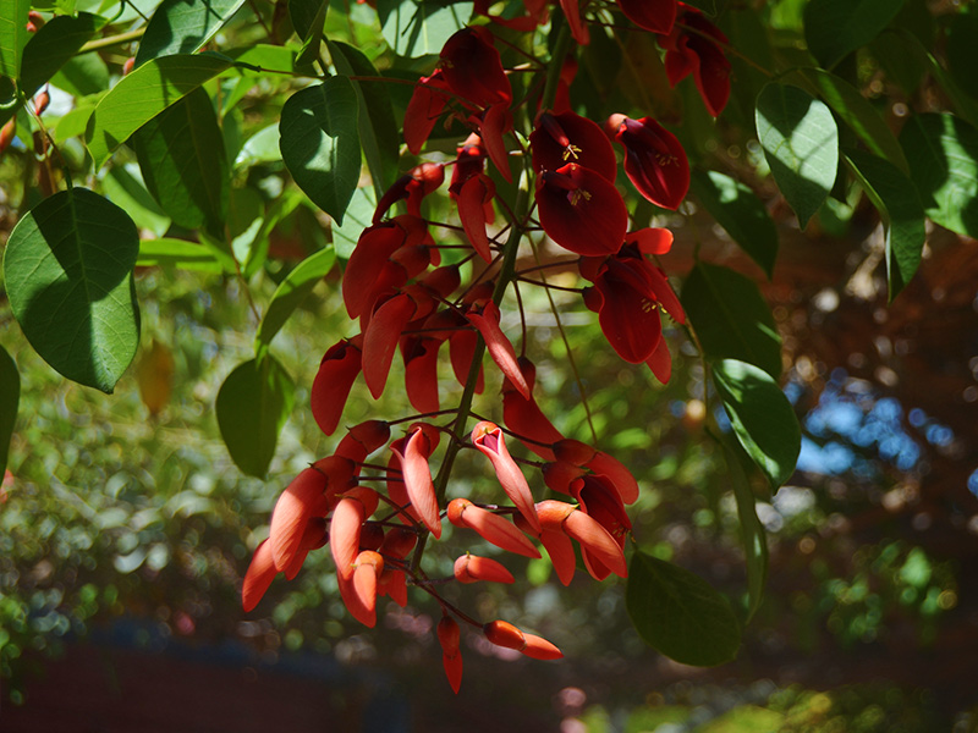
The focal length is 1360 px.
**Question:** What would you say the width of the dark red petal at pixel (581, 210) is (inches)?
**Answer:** 1.2

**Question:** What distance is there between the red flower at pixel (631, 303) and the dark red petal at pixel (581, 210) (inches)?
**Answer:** 1.8

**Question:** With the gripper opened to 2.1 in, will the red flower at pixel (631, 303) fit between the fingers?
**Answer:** yep

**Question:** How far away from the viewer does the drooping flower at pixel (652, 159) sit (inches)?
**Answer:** 22.3

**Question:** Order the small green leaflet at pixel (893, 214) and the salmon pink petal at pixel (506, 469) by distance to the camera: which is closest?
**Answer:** salmon pink petal

